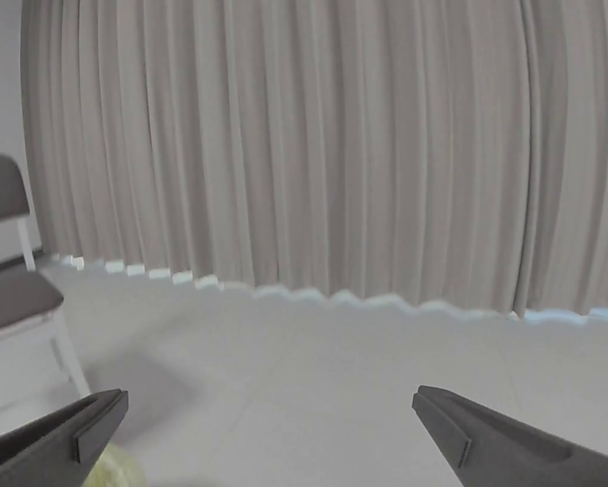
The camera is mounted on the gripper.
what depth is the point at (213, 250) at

Estimated at 166 centimeters.

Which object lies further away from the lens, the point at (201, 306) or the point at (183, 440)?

The farther one is the point at (201, 306).

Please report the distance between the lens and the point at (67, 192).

It's 195 centimeters away.

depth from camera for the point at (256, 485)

59 centimeters or so.

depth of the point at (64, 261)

Roughly 219 centimeters from the viewpoint.

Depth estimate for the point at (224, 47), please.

I'd say 135 centimeters.

